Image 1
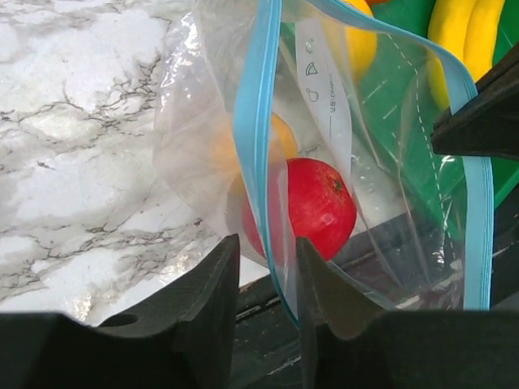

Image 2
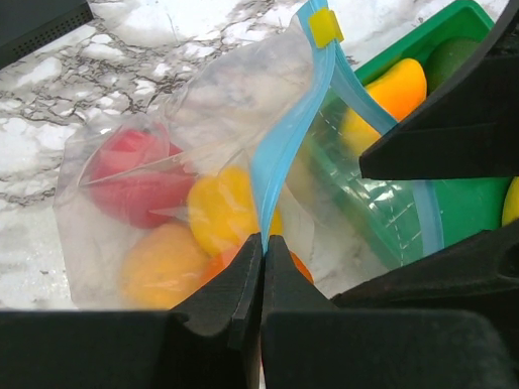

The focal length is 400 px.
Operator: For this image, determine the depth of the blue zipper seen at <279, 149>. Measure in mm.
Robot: Estimated at 133 mm.
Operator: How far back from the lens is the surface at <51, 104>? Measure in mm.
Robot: Somewhere near 359 mm.
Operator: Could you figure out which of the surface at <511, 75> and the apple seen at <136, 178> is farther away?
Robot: The farther one is the apple seen at <136, 178>.
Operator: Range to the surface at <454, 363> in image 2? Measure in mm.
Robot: Its depth is about 29 mm.
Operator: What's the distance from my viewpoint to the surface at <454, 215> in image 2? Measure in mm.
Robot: About 393 mm.
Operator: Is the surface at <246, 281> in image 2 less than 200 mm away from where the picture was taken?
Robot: yes
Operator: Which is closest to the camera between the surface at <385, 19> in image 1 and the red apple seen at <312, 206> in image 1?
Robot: Closer: the red apple seen at <312, 206> in image 1
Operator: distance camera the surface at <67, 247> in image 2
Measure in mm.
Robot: It's about 336 mm away.
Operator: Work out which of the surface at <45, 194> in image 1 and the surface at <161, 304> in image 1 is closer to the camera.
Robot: The surface at <161, 304> in image 1 sits closer.
